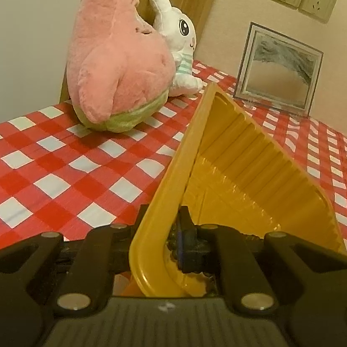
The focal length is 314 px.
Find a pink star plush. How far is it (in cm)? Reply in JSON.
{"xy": [111, 59], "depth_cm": 33.2}
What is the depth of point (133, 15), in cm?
36.5
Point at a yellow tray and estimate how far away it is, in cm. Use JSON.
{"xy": [241, 164], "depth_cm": 33.7}
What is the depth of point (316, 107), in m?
0.777
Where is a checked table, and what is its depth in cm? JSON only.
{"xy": [7, 172], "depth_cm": 28.3}
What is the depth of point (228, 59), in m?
0.852
